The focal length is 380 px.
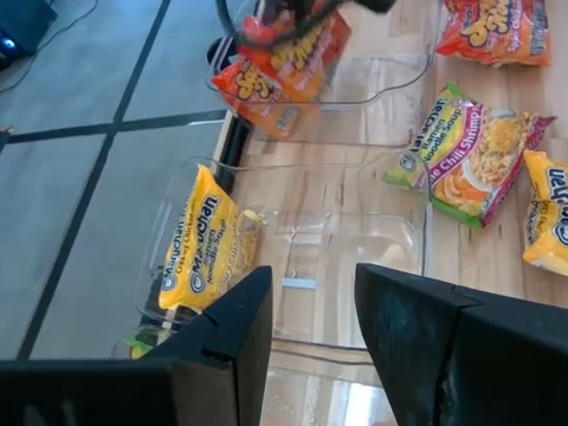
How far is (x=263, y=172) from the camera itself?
0.51 m

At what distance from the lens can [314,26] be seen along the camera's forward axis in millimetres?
424

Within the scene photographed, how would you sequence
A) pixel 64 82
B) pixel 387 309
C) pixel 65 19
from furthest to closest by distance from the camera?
pixel 65 19
pixel 64 82
pixel 387 309

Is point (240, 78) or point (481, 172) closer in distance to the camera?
point (481, 172)

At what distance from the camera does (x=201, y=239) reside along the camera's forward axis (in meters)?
0.36

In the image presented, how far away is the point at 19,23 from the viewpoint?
253.0 cm

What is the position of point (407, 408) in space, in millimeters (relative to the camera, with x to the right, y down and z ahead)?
(24, 38, 74)

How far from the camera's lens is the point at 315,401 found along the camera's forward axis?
0.36 meters

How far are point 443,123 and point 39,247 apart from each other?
1.88 meters

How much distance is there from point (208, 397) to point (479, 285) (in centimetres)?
36.7

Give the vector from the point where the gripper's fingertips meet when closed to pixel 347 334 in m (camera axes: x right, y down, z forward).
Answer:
(0.054, 0.099, 0.266)

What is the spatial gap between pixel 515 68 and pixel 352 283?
0.32 meters

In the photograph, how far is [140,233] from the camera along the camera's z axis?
62.37 inches

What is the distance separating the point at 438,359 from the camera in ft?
0.20

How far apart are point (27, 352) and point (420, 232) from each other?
1.68 m

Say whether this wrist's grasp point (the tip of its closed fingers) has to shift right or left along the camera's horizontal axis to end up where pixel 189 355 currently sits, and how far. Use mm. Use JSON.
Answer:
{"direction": "left", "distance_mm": 23}

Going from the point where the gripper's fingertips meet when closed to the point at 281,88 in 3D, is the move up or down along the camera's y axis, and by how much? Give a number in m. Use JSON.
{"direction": "up", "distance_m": 0.169}

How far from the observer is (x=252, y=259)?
439 millimetres

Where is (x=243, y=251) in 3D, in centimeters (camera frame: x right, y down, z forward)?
(-4.5, 4.2, 41.9)

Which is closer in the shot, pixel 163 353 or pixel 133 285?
pixel 163 353

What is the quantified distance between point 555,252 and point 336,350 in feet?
0.67

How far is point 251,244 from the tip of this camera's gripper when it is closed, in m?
0.33

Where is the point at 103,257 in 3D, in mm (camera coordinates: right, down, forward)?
(-759, 186, 1587)

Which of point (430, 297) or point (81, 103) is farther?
point (81, 103)

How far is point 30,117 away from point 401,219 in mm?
2594

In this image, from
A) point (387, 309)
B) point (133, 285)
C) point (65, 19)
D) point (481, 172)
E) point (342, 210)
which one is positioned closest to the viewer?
point (387, 309)

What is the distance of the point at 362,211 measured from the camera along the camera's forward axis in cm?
43.3
